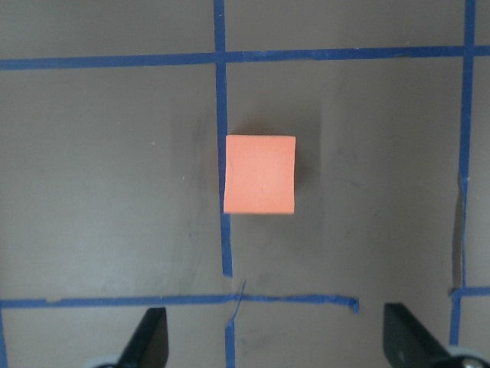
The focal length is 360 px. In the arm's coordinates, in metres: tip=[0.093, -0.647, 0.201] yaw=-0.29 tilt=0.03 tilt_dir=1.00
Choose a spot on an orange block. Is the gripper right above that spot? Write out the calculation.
Orange block: pixel (259, 185)
Where the gripper would land: (258, 227)
Offset right in the image ≈ -0.001 m
Offset up in the image ≈ 0.047 m
Image right, in the arm's axes = (cos(yaw), sin(yaw)) = (cos(-0.29), sin(-0.29)) = (0.958, -0.286)
Image up, in the arm's axes = (-sin(yaw), cos(yaw)) = (0.286, 0.958)
Move = offset right × image right + offset up × image up = -0.001 × (0.958, -0.286) + 0.047 × (0.286, 0.958) = (0.012, 0.045) m
New position = tip + move = (0.093, -0.647) + (0.012, 0.045) = (0.105, -0.602) m
Distance to move = √(0.012² + 0.045²) = 0.047 m
Lined up (within 0.02 m)? 0.047 ≥ 0.02, so no
